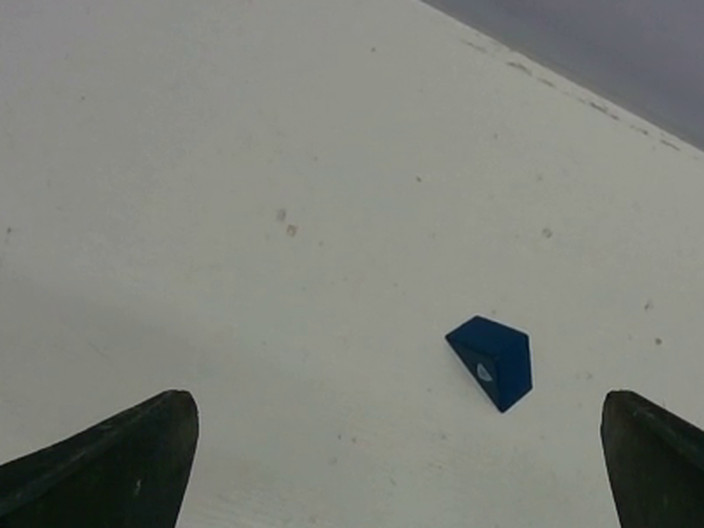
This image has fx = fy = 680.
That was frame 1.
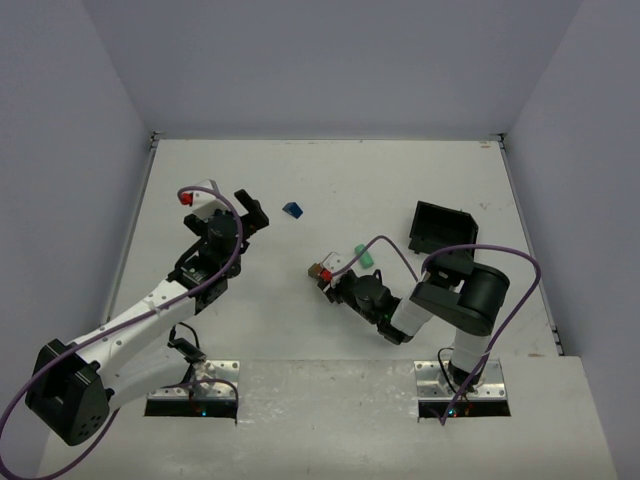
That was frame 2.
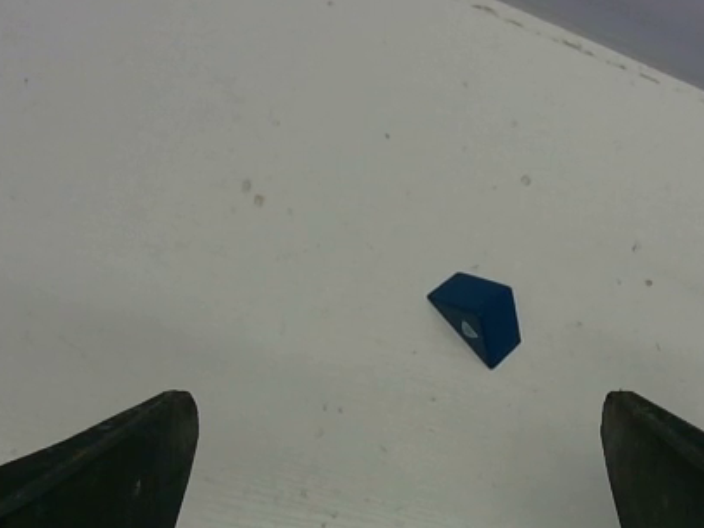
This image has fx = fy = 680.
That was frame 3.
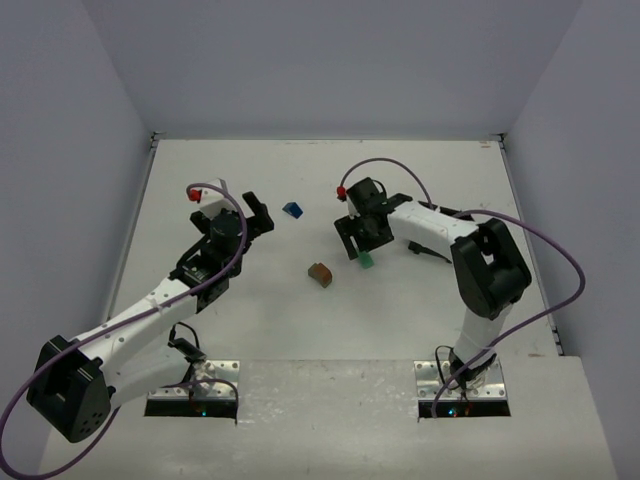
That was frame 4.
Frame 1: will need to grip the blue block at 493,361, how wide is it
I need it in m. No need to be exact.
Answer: Approximately 0.04 meters
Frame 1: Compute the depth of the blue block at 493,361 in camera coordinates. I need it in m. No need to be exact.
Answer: Approximately 0.38 meters
